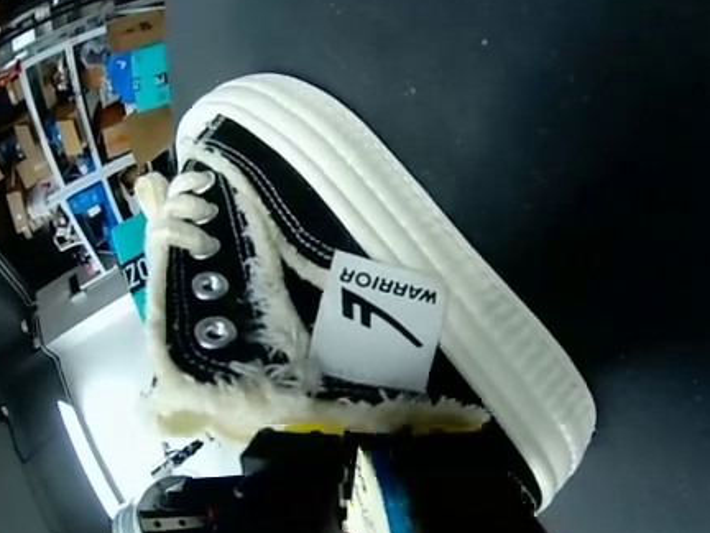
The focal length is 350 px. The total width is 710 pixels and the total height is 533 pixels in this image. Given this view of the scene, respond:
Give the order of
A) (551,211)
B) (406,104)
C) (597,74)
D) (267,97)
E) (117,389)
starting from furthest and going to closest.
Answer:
(117,389)
(267,97)
(406,104)
(551,211)
(597,74)

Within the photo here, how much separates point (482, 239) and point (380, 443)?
7.0cm

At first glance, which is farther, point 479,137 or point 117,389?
point 117,389

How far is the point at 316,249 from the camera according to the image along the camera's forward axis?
109mm

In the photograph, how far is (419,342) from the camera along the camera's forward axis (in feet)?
0.31

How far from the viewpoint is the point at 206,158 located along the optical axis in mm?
133

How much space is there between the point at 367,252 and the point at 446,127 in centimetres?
4.6

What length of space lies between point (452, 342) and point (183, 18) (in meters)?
0.36

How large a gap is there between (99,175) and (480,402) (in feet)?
10.83

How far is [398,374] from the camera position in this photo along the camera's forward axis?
0.309 feet

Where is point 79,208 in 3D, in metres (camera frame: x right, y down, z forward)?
(-2.509, -0.520, 2.360)

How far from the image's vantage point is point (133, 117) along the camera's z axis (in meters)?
1.29

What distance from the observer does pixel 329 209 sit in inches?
4.39

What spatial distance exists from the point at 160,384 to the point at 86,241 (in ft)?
12.05

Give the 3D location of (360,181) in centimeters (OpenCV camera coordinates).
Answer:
(0.2, -2.8, 11.3)

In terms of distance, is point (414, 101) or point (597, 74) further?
point (414, 101)

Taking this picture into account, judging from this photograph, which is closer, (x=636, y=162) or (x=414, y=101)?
(x=636, y=162)

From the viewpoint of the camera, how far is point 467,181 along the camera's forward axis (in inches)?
4.01

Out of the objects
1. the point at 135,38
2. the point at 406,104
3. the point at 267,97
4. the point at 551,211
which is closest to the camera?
the point at 551,211

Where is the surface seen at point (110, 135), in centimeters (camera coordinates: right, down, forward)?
(-200.3, -105.1, 214.3)

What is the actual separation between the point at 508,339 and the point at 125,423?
150.75 inches

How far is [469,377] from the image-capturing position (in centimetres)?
9.1

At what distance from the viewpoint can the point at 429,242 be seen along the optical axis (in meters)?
0.11
